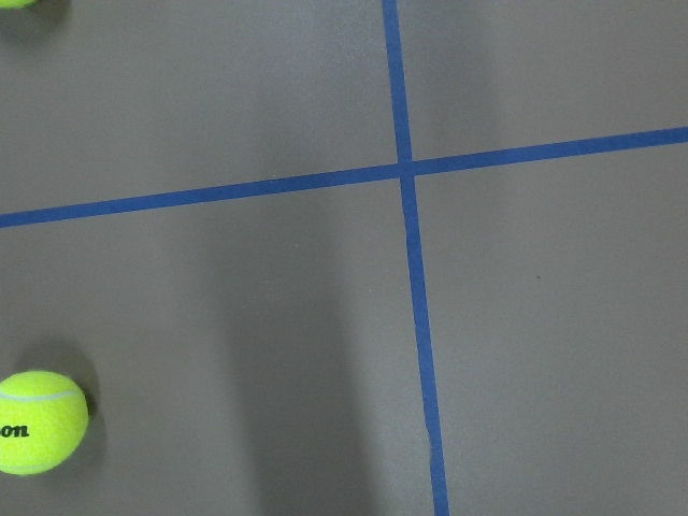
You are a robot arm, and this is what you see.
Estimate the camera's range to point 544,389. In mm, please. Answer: 342 mm
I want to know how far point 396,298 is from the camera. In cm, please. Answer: 35.0 cm
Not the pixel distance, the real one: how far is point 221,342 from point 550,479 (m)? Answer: 0.252 m
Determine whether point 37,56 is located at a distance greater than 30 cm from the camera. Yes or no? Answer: Yes
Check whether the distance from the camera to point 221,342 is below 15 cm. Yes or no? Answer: No
